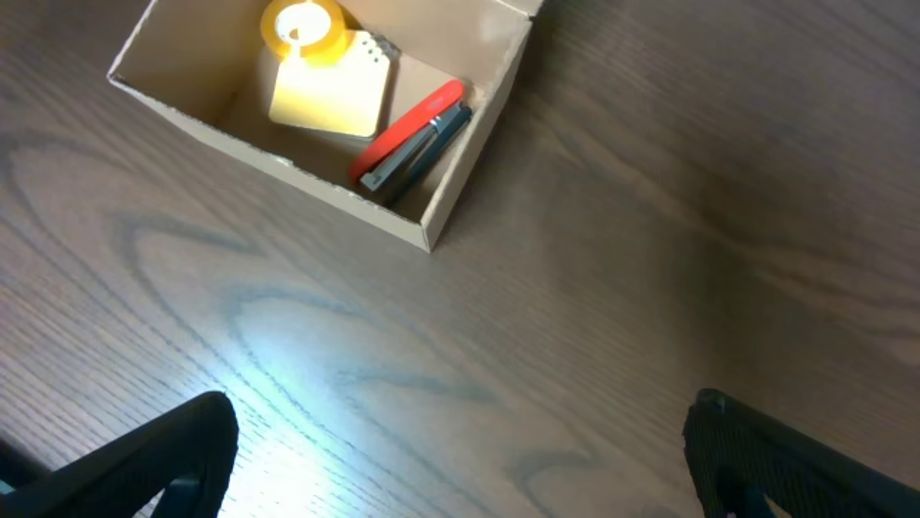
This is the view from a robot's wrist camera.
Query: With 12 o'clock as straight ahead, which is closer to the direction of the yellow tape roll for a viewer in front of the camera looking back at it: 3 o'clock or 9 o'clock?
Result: 3 o'clock
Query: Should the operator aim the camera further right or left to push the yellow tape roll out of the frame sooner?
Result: right
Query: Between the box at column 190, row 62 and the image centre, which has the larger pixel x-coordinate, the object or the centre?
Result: the centre
